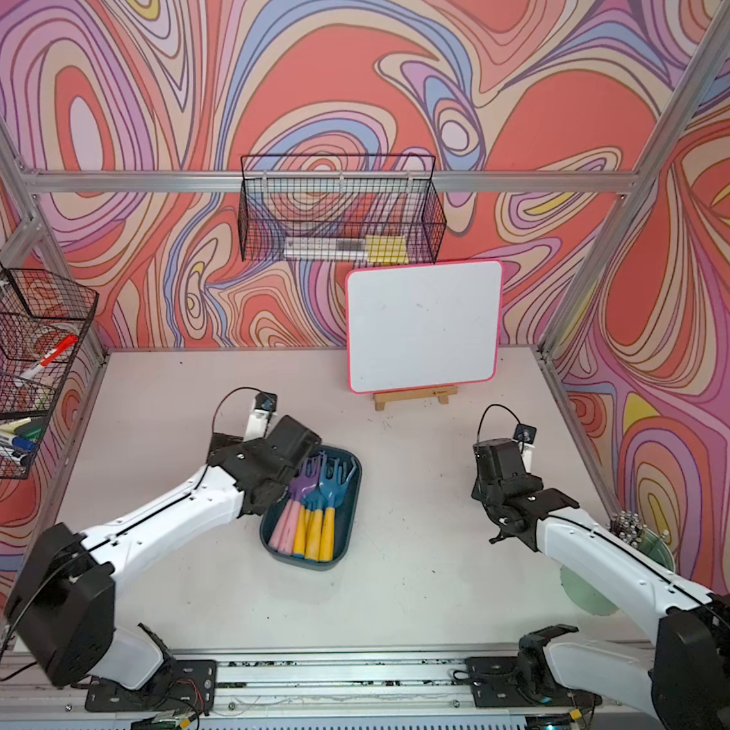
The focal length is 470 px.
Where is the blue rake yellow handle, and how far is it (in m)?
(334, 486), 0.908 m
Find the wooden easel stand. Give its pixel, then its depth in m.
(380, 398), 1.078 m
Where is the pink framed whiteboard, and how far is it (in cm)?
(420, 325), 103.6 cm
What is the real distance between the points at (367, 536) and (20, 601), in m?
0.608
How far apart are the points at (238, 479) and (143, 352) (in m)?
0.797
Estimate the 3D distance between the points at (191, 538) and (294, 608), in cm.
38.9
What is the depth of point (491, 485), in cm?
69.8
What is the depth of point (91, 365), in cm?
125.1
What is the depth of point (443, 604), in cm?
83.1
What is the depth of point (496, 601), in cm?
83.6
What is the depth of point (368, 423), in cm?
108.9
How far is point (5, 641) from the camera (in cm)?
38.8
